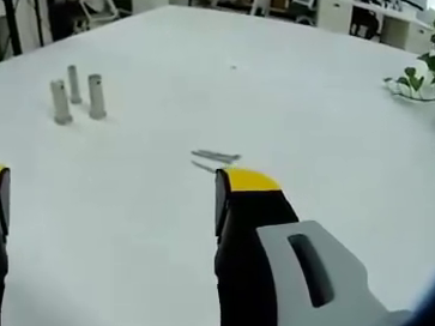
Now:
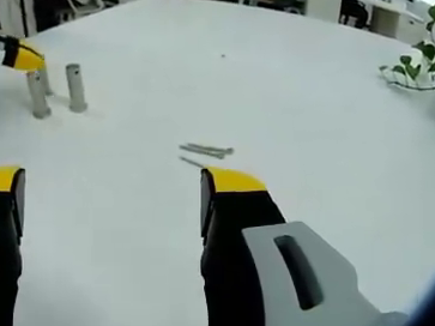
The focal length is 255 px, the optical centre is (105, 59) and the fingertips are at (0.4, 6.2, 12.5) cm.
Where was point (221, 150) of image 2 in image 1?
[228, 156]
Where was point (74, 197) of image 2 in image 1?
[93, 196]
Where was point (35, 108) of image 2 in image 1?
[57, 115]
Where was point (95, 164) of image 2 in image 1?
[113, 167]
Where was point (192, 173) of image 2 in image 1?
[203, 176]
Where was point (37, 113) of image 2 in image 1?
[59, 119]
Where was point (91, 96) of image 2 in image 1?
[109, 104]
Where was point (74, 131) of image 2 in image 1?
[94, 136]
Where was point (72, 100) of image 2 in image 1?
[92, 108]
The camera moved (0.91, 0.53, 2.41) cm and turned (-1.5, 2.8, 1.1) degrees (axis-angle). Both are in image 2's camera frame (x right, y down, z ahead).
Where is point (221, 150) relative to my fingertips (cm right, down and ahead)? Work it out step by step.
In image 1: (228, 156)
Lens distortion: too large to triangulate
Depth by eye ≈ 25.0 cm
Right of the camera ≈ 12.9 cm
Down from the camera ≈ 10.2 cm
From the fingertips = (right, down, depth) - fingertips = (12.9, 10.2, 25.0) - (0.4, 6.2, 12.5) = (12.5, 4.0, 12.5) cm
Between the fingers? no
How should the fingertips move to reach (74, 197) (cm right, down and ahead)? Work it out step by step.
In image 1: (93, 196)
Lens distortion: too large to triangulate
Depth by eye ≈ 21.3 cm
Right of the camera ≈ -2.8 cm
Down from the camera ≈ 13.0 cm
From the fingertips = (right, down, depth) - fingertips = (-2.8, 13.0, 21.3) - (0.4, 6.2, 12.5) = (-3.2, 6.8, 8.8) cm
Between the fingers? no
